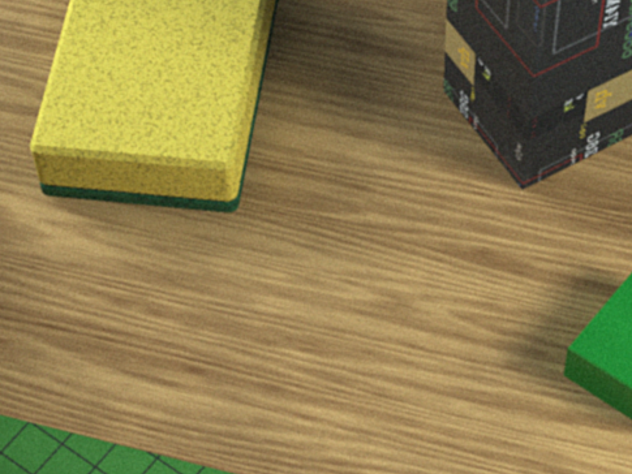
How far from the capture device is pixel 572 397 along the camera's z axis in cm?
59.4

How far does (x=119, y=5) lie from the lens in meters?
0.655

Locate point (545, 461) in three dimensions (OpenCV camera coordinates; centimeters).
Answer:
(7.1, 6.9, 58.1)

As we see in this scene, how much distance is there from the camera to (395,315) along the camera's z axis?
2.010 feet

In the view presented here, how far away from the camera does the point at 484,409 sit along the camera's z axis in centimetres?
59.2

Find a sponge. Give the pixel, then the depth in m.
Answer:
(159, 68), 0.639 m

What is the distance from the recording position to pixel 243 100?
0.631 meters

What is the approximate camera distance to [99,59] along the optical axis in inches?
25.27

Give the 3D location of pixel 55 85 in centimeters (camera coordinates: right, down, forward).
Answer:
(-8.8, -5.2, 63.6)

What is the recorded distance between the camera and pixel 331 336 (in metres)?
0.609

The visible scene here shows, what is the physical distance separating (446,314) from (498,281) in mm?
21

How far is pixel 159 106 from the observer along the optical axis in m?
0.630
